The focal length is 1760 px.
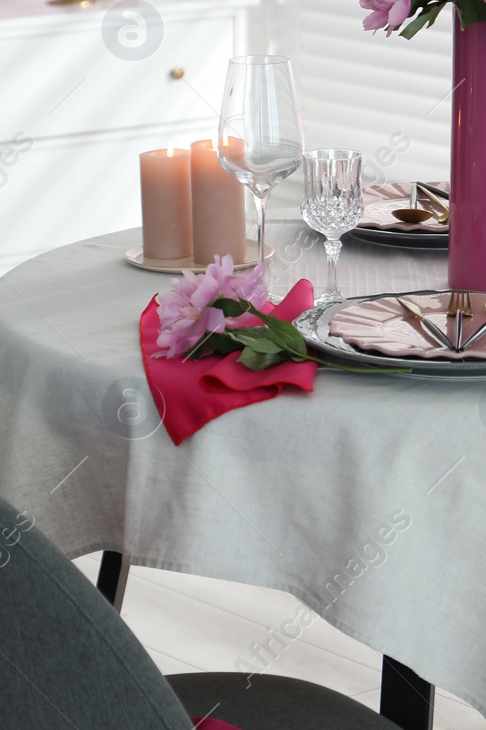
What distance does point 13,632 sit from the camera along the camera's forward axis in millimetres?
1412

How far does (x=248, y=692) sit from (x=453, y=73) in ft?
2.22

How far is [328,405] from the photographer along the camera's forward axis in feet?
5.32

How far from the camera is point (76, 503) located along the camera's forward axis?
69.8 inches

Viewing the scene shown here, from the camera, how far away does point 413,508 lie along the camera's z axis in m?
1.60

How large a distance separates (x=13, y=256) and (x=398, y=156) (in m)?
1.03

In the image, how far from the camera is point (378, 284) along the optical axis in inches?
78.7

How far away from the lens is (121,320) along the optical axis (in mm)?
1896

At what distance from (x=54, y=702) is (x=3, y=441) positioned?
1.48 ft

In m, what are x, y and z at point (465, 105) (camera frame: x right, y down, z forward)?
(0.24, -0.28, 1.88)

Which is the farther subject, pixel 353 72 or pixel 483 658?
pixel 353 72

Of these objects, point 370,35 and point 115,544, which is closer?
point 115,544

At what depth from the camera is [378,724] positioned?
176 cm

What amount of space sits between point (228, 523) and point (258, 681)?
264 mm

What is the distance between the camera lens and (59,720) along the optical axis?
4.70ft

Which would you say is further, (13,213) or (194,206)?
(13,213)

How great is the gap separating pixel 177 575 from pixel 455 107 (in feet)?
5.49

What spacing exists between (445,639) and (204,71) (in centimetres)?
302

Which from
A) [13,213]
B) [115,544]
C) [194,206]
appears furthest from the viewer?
[13,213]

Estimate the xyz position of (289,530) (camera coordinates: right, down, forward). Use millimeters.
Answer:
(43, 152, 1650)

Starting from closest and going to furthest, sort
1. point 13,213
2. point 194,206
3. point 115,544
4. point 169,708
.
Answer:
point 169,708 < point 115,544 < point 194,206 < point 13,213

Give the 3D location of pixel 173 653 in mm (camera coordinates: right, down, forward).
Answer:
(-114, 476, 2977)

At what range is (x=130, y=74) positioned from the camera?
4.32 m
